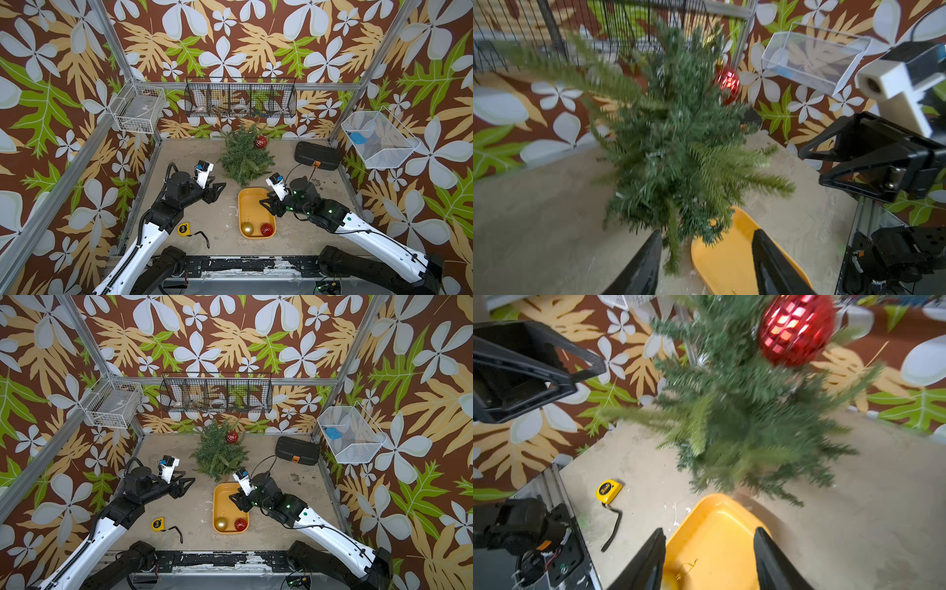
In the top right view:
**Question:** Would a 40 centimeters advance of the TCP along its approach vector fall short of the yellow tray seen at (719, 265)?
**Answer:** no

**Question:** How much should the hand move in the plane perpendicular to the gripper's axis to point right at the yellow tray seen at (719, 265)?
**Answer:** 2.3 centimeters right / 30.4 centimeters down

